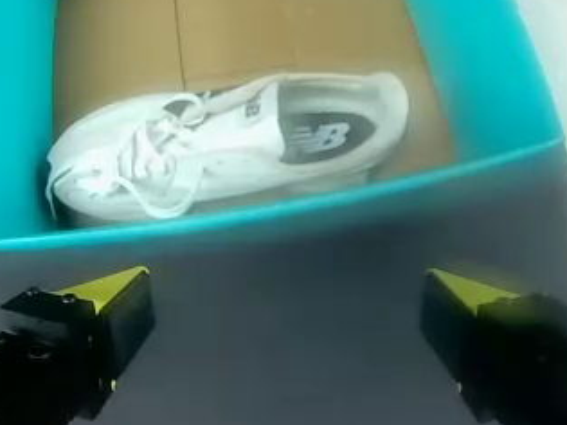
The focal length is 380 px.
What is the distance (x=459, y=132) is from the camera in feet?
1.132

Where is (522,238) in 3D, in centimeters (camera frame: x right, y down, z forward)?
(26.9, 4.2, 37.2)

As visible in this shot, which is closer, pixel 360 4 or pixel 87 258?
pixel 87 258

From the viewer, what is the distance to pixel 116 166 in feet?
0.845

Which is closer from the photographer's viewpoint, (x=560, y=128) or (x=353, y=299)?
(x=560, y=128)

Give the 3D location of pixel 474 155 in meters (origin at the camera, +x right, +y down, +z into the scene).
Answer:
(0.184, -0.049, 0.333)

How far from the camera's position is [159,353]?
326 millimetres

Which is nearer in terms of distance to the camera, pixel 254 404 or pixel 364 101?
pixel 364 101

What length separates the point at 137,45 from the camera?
331 mm

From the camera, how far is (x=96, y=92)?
323 mm

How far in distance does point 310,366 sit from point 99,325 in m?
0.295

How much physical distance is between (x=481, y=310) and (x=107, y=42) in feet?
1.260

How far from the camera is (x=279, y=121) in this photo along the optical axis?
0.747ft

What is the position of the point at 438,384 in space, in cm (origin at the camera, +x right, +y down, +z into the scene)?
(15.9, 19.1, 35.3)

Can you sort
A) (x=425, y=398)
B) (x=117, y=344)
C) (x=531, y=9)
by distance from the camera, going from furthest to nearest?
(x=531, y=9), (x=425, y=398), (x=117, y=344)

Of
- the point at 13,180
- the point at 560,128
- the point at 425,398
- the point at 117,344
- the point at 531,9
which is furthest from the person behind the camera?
the point at 531,9

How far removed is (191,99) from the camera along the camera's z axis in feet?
0.847

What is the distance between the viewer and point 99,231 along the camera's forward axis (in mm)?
177

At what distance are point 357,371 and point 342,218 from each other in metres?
0.153

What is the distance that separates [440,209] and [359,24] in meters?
0.211

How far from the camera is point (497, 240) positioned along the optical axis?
0.368 metres

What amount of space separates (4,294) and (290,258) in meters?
0.298

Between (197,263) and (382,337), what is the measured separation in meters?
0.188
